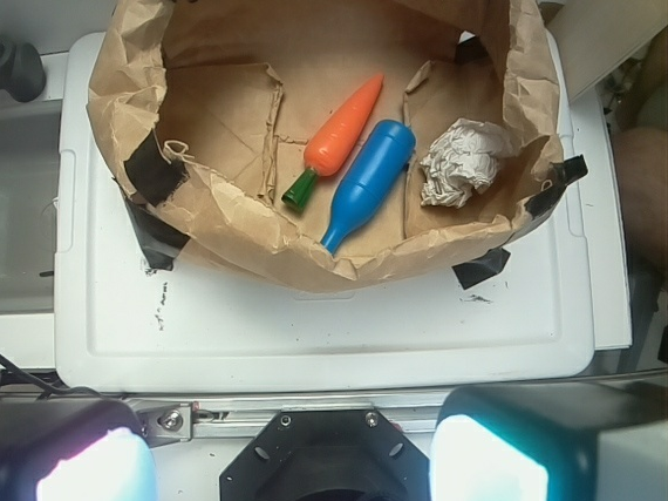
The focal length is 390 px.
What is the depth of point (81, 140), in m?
0.305
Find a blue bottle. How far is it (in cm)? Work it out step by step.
Location: (367, 184)
Endpoints: (346, 175), (383, 199)
Span in the image = √((383 - 346)² + (199 - 175)²) = 44 px
Real span ≈ 3.2 cm
Depth = focal length · real span / span in the image = 390 · 3.2 / 44 = 28.4 cm
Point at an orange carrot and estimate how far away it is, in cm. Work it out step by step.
Location: (327, 149)
Endpoints: (320, 128), (350, 151)
Span in the image = √((350 - 320)² + (151 - 128)²) = 38 px
Real span ≈ 2.8 cm
Depth = focal length · real span / span in the image = 390 · 2.8 / 38 = 28.7 cm
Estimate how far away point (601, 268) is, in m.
0.285
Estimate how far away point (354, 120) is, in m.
0.283
